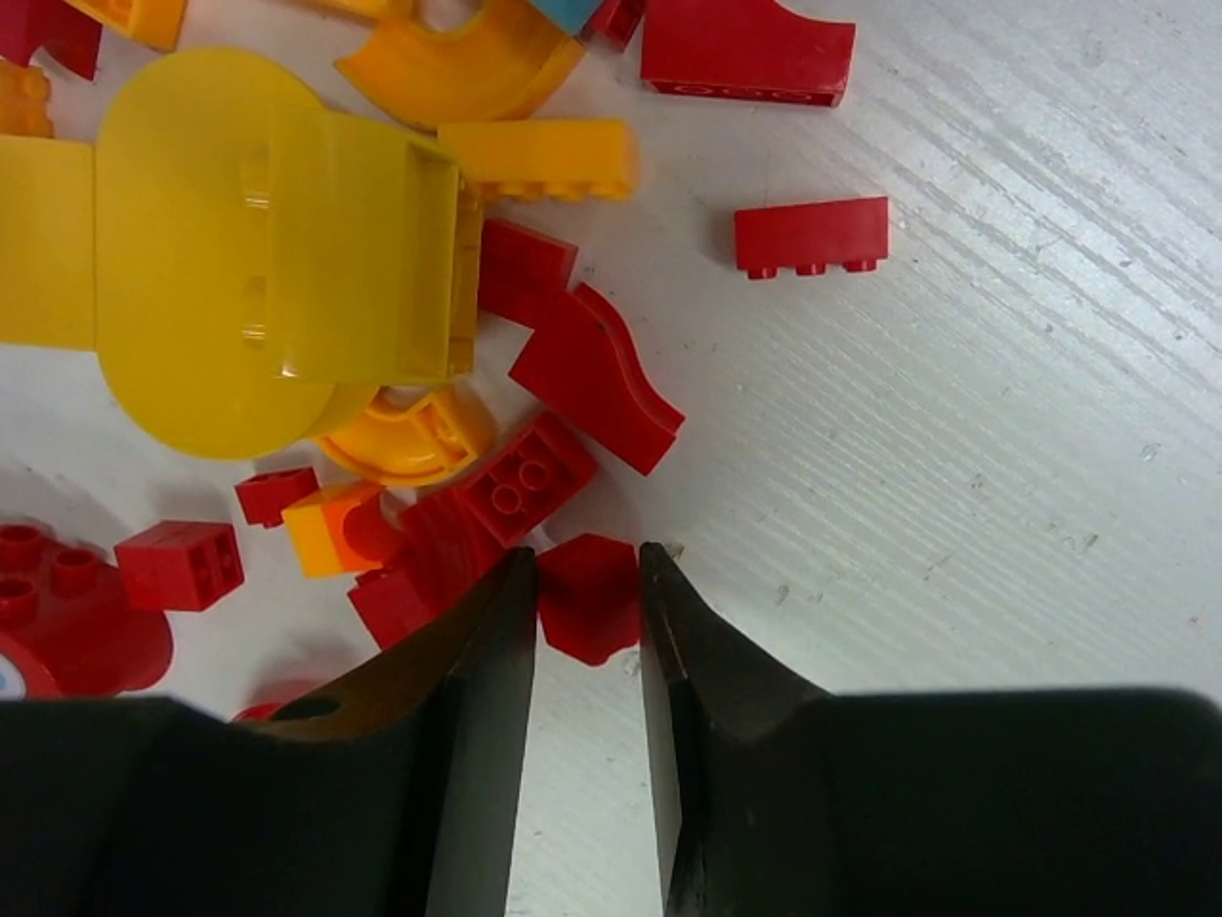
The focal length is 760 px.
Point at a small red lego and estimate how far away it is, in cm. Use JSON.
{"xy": [589, 608], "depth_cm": 14.6}
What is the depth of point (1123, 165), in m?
0.12
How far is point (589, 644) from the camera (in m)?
0.15
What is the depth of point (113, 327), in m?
0.12
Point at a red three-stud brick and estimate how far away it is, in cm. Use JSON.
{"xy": [812, 234], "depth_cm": 11.9}
